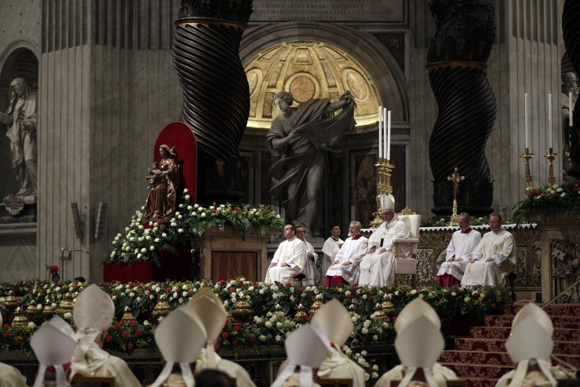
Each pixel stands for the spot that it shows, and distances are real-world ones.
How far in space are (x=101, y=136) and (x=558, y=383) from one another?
51.7 feet

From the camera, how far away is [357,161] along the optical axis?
69.4 feet

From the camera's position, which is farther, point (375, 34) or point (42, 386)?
point (375, 34)

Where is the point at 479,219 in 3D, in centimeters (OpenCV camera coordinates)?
(253, 35, 1470)

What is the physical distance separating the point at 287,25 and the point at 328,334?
14.3 metres

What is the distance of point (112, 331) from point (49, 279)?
9658 millimetres

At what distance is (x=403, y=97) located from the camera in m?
20.6

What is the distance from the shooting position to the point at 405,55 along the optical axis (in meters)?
20.8

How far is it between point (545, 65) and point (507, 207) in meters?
2.96

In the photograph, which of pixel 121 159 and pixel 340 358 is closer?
pixel 340 358

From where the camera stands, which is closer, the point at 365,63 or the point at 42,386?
the point at 42,386

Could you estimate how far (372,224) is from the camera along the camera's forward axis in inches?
624

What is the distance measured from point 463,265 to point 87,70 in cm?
938

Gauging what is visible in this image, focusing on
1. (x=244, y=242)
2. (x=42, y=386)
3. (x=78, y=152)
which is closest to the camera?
(x=42, y=386)

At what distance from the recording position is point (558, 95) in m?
20.6

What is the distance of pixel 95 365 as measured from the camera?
23.0 feet

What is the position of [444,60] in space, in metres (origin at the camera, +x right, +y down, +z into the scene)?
(2.20, -1.90, 15.72)

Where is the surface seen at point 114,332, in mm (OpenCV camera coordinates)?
(-1609, 1277, 10102)

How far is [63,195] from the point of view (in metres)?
20.3

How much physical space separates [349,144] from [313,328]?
15.6 meters

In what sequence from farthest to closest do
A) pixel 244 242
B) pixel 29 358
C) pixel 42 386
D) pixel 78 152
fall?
pixel 78 152 > pixel 244 242 > pixel 29 358 > pixel 42 386

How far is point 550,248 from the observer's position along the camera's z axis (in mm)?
11188

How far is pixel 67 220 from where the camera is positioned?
66.2 ft
